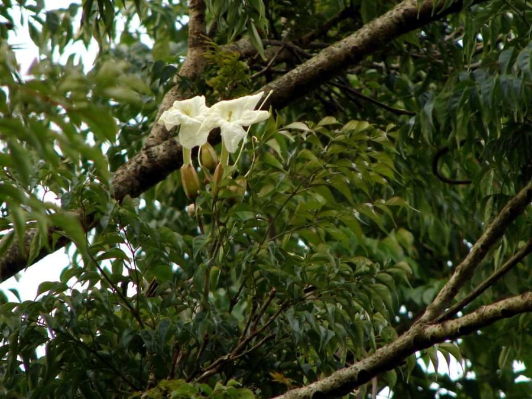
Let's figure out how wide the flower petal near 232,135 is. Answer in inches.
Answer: 1 inch
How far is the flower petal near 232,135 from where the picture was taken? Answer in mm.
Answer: 1191 millimetres
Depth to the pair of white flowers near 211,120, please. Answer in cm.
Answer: 120 centimetres
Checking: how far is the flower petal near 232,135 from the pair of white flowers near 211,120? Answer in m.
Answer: 0.03 metres
